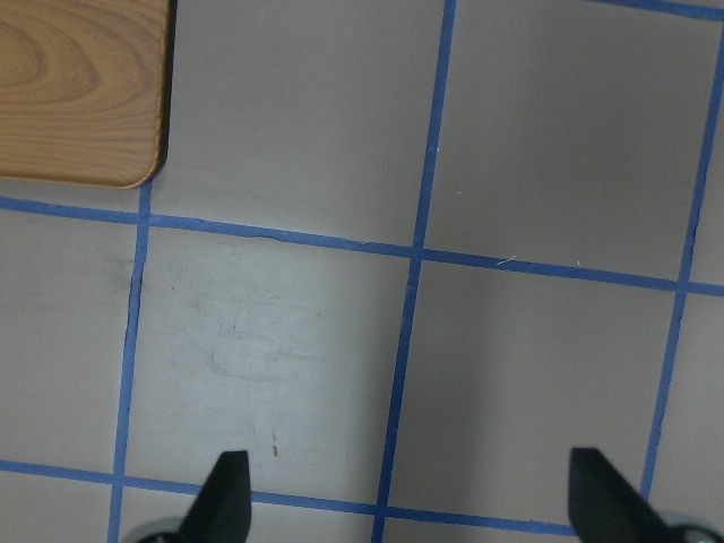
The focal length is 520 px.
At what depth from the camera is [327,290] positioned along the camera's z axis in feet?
1.526

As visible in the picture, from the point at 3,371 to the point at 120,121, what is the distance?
0.247 meters

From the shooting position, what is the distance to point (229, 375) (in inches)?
18.50

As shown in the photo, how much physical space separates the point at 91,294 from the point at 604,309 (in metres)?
0.458

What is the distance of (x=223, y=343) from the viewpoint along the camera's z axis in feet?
1.534

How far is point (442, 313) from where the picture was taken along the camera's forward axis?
0.469m

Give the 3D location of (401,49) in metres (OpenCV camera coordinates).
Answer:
(0.029, -0.191, 0.450)

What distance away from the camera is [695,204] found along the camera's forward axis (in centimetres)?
46.4

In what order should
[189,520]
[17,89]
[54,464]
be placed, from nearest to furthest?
[189,520] < [17,89] < [54,464]

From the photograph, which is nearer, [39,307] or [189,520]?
[189,520]

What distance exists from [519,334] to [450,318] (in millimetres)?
64

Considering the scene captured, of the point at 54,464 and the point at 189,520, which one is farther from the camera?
the point at 54,464

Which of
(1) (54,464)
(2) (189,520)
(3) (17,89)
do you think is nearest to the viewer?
(2) (189,520)

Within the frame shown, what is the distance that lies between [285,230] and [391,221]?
94 mm

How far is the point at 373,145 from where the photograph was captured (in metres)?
0.456

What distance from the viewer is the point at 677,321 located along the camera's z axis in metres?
0.473

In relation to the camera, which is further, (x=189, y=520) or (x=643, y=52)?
(x=643, y=52)

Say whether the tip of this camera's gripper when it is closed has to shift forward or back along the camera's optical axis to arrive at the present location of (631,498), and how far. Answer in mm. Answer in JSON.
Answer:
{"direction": "back", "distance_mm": 44}

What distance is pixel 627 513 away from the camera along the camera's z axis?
4.45 inches

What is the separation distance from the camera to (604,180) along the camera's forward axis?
0.461m

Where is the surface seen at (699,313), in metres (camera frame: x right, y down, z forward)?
(0.301, 0.039, 0.472)

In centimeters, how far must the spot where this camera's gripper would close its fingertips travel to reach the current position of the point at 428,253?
31.5

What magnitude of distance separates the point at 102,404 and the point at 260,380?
144 mm

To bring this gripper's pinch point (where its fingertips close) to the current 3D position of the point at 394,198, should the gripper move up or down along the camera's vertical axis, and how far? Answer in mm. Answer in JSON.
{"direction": "up", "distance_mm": 122}

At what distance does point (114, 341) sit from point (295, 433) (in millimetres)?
182

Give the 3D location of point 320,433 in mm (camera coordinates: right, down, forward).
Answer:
(-42, 148, 475)

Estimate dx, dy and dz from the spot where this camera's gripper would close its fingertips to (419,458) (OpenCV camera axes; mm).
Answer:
(36, 114, 318)
